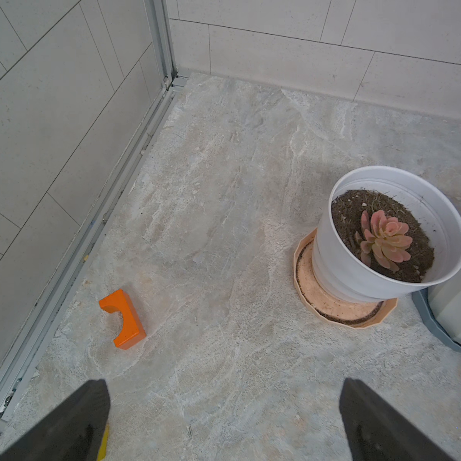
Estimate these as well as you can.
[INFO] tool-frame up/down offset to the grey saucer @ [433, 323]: down by 5 in
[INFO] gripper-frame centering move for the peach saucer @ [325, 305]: right by 5 in, then down by 5 in
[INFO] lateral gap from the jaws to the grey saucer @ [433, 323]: right by 10 in
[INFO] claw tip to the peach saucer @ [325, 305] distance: 11 in
